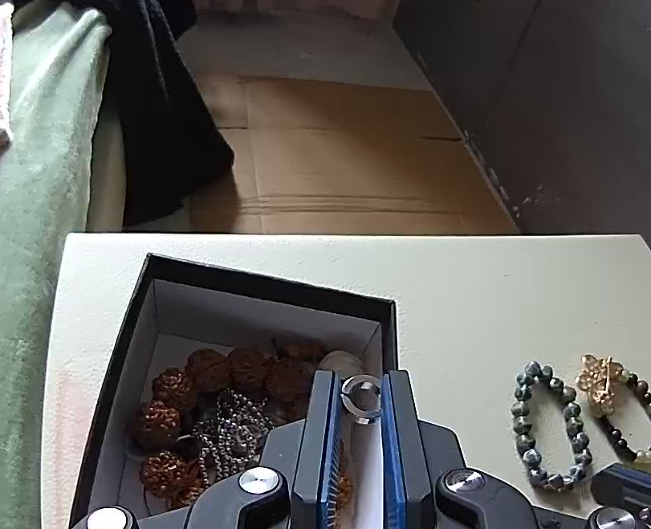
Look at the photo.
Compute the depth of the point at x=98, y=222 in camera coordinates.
496 mm

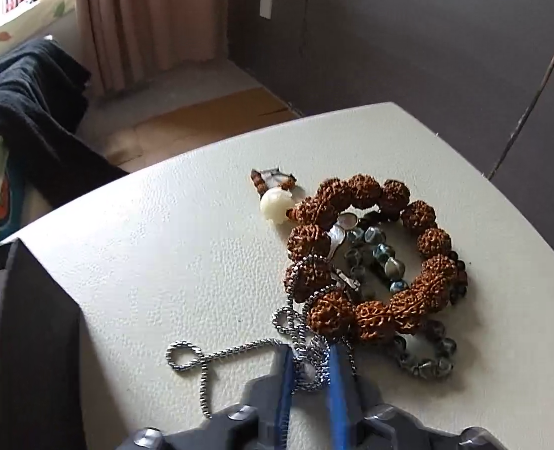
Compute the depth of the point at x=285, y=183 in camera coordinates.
178 mm

